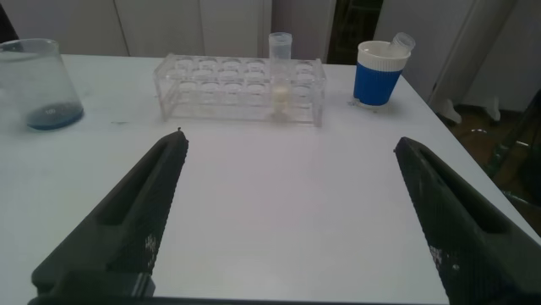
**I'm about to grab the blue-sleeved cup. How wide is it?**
64 millimetres

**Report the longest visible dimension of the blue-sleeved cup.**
103 millimetres

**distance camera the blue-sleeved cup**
393 millimetres

